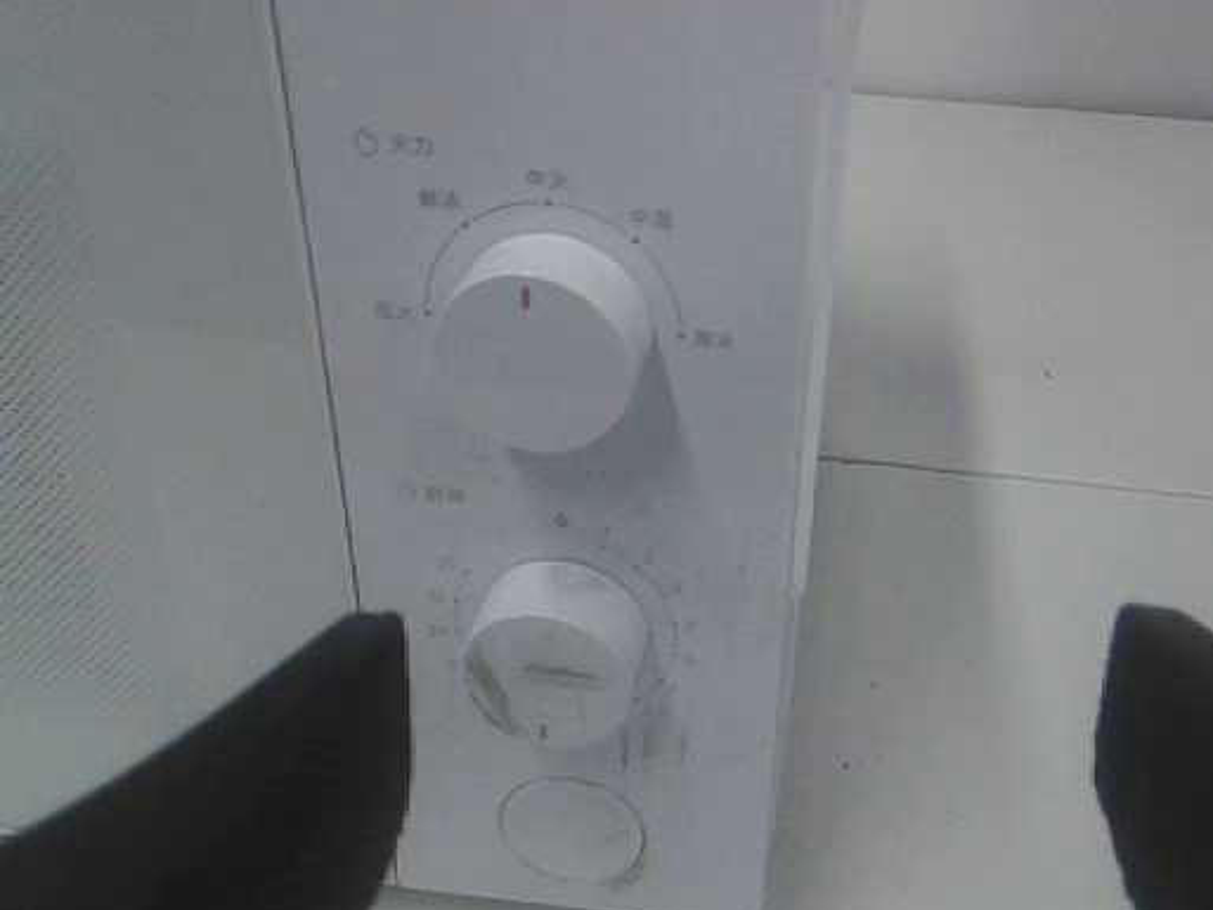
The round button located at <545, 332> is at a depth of 20.4 centimetres.
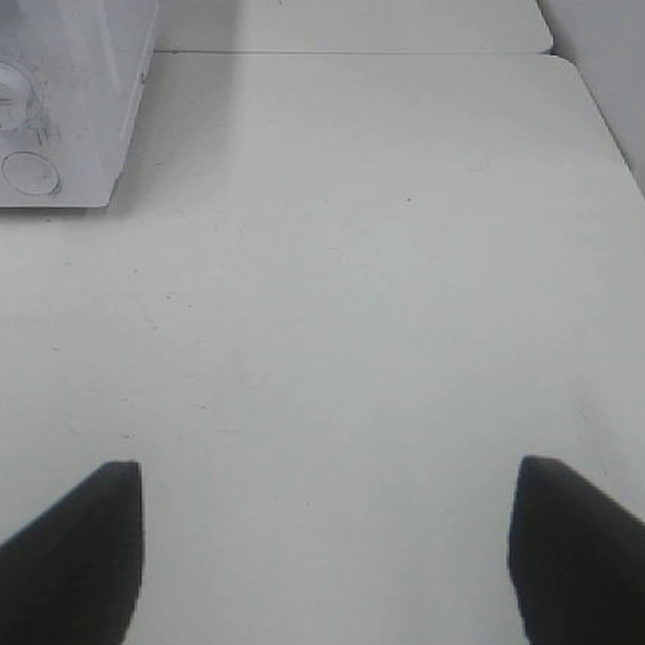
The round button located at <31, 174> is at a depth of 48.9 centimetres.
